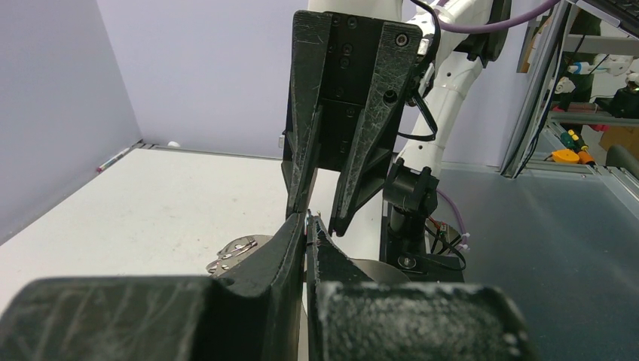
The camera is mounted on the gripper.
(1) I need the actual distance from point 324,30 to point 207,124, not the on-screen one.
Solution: I get 807 millimeters.
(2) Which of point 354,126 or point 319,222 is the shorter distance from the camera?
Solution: Going with point 319,222.
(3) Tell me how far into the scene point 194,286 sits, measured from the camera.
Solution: 34 millimeters or so.
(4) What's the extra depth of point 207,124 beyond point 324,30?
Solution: 738 millimeters, approximately.
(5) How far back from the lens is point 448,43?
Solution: Around 372 millimeters.
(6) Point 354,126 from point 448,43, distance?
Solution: They're about 241 millimeters apart.
